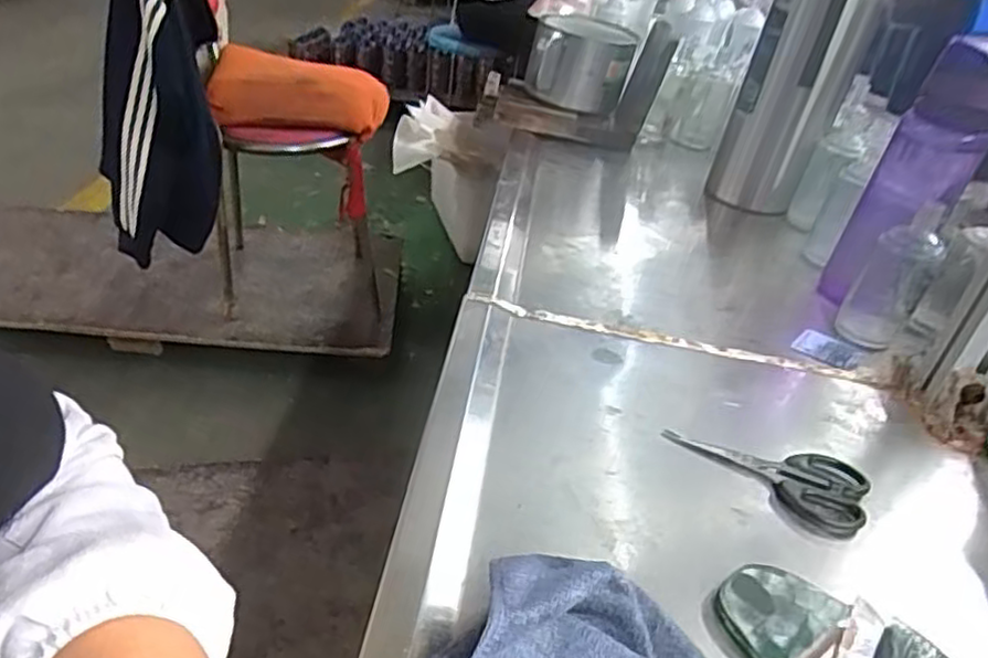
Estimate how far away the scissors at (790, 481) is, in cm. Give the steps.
Edge pixels: (673, 430), (844, 538)
Real span parallel to the image plane ≈ 14.1 cm
Apparent span = √((844 - 673)² + (538 - 430)²) = 202 px
Focal length ≈ 760 px
Distance = focal length × real span / apparent span = 760 × 14.1 / 202 = 53.0 cm
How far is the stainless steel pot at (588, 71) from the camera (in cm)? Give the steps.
Edge pixels: (532, 48), (629, 75)
Real span parallel to the image plane ≈ 13.6 cm
Apparent span = √((629 - 532)² + (75 - 48)²) = 101 px
Distance = focal length × real span / apparent span = 760 × 13.6 / 101 = 102.3 cm
